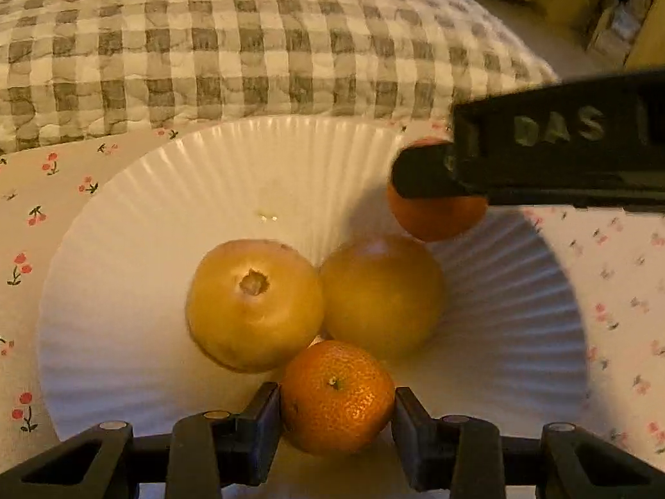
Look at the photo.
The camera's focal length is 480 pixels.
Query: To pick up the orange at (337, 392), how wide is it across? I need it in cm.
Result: My estimate is 3 cm.
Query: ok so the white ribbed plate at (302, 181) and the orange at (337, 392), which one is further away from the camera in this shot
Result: The white ribbed plate is the farther one.
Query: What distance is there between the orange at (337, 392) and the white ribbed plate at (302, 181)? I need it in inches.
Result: 5 in or so.
